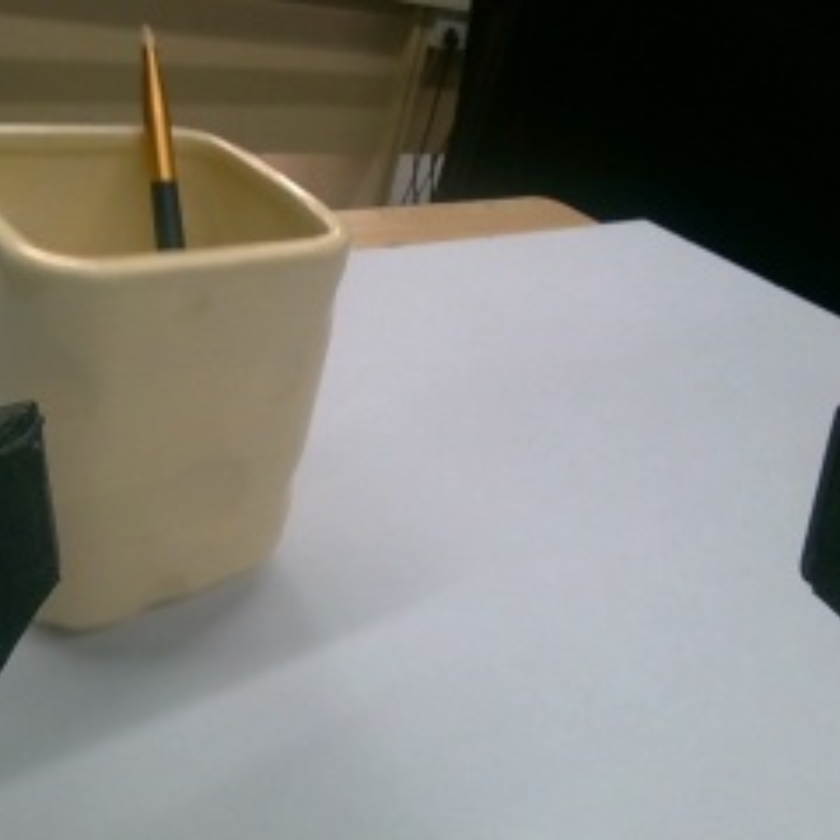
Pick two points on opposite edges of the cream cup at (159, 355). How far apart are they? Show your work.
Actual span ≈ 13.4 cm
Opposite edges: (47, 123), (259, 561)
Span in the image = √((259 - 47)² + (561 - 123)²) = 487 px
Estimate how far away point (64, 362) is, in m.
0.153
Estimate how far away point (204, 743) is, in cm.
19.0
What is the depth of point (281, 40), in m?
1.665
